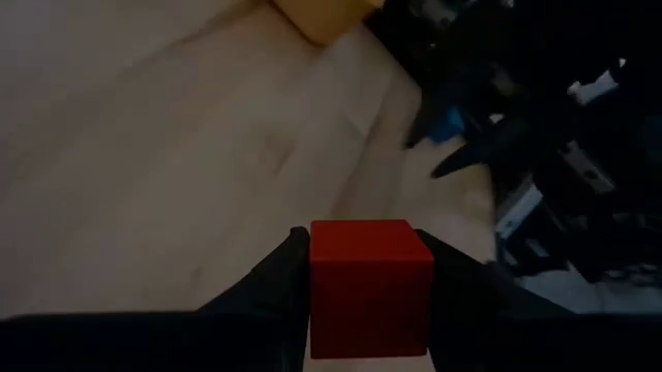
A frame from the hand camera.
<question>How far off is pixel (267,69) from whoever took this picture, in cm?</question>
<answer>Approximately 23.3 centimeters.</answer>
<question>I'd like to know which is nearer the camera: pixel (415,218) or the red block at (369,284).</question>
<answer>The red block at (369,284).</answer>
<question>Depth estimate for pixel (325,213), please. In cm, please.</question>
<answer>Approximately 21.3 centimeters.</answer>
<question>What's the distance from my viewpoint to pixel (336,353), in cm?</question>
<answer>Approximately 8.3 centimeters.</answer>
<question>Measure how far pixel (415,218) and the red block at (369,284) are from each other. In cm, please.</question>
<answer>Approximately 20.7 centimeters.</answer>
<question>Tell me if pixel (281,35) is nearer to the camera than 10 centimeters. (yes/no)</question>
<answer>No.</answer>
